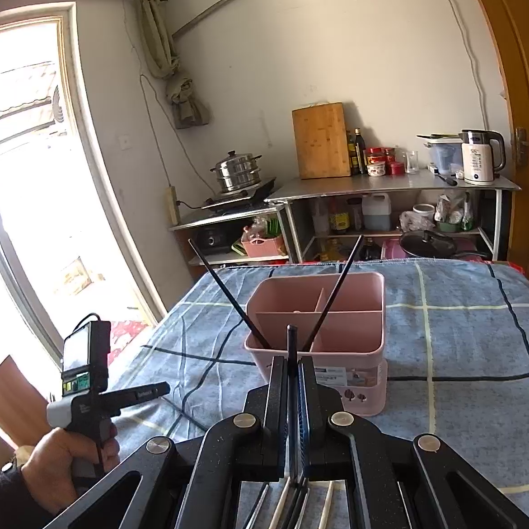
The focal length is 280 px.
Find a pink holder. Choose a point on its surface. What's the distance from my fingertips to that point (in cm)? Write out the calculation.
Where the fingertips would meet: pixel (291, 372), depth ≈ 12.9 cm
Pink holder: pixel (363, 340), depth ≈ 29.5 cm
Forward = object depth − fingertip depth = 29.5 − 12.9 = 16.6 cm
Right of the fingertips ≈ 8.1 cm
Down from the fingertips ≈ 1.3 cm
Straight-line distance = √(forward² + right² + down²) = √(16.6² + 8.1² + 1.3²) = 18.5 cm
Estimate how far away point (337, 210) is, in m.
1.543
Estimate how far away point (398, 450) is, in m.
0.069
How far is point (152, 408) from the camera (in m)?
0.379
